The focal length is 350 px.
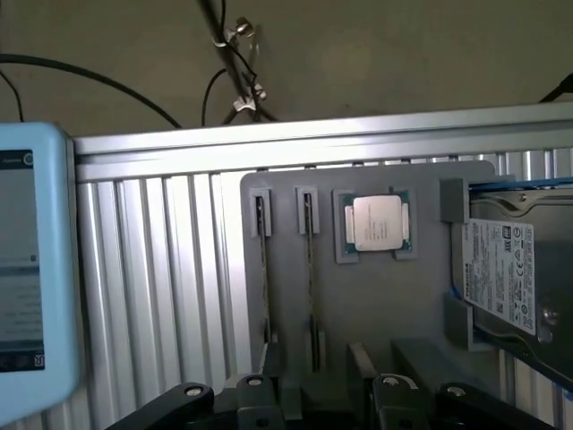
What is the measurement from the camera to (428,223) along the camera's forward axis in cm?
28.5

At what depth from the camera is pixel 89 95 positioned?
3.744ft

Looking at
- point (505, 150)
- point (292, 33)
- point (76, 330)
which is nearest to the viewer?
point (76, 330)

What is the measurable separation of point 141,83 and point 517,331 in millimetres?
1222

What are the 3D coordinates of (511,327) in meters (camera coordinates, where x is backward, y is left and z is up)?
(-0.210, -0.136, -0.065)

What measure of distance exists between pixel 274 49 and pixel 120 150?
3.241ft

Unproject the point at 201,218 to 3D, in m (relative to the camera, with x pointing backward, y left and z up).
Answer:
(-0.296, 0.070, 0.001)

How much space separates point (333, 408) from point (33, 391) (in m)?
0.231

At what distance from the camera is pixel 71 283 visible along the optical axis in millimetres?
265

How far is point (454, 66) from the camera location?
1.144 metres

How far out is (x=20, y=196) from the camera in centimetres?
26.1

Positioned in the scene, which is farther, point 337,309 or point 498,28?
point 498,28

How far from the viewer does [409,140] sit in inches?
11.55

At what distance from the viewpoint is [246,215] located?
28.6 cm

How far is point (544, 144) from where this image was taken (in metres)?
0.291

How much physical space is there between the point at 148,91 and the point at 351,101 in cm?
66.2

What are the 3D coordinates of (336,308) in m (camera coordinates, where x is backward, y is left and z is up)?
(-0.288, -0.041, -0.073)

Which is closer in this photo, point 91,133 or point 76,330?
point 76,330

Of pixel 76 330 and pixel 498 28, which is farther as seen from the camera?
pixel 498 28

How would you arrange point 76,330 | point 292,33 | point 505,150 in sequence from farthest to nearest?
point 292,33 > point 505,150 > point 76,330

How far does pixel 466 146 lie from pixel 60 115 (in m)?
1.263

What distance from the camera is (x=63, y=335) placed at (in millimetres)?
260

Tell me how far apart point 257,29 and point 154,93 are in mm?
395
